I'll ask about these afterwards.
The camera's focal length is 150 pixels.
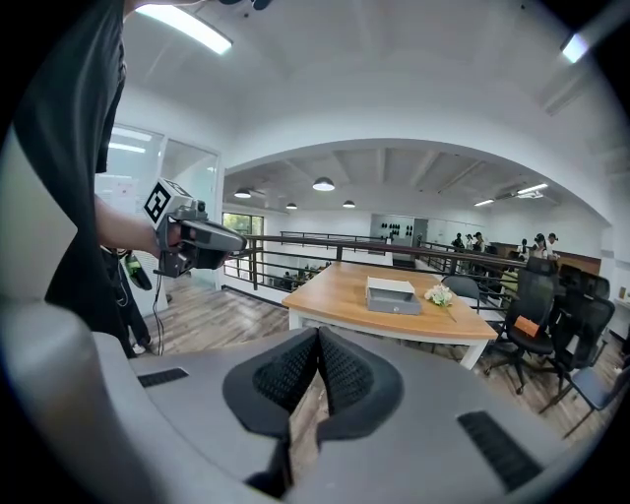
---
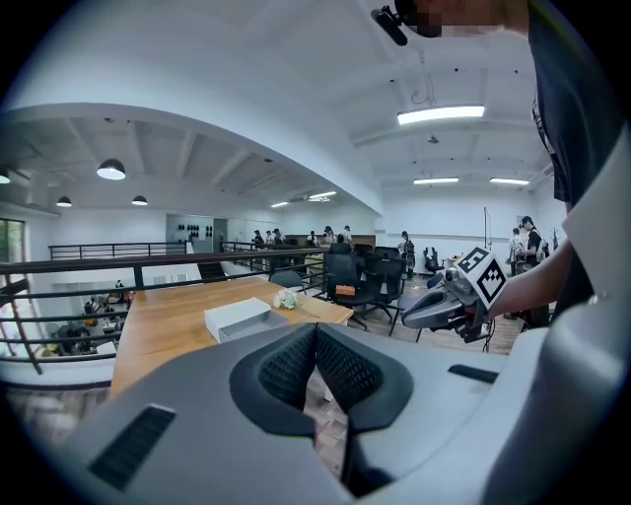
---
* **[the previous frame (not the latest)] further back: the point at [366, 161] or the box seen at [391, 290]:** the point at [366, 161]
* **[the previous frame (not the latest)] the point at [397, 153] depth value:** 13.4 ft
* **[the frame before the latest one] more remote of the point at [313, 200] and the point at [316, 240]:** the point at [313, 200]
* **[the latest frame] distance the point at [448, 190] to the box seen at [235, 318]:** 21.6 ft
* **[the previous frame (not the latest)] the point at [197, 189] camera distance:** 7.7 ft
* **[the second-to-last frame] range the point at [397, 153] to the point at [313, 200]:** 16.3 ft
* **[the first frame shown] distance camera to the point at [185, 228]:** 0.7 ft
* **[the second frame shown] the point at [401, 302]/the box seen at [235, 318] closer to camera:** the box seen at [235, 318]
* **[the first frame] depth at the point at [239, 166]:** 7.6 ft
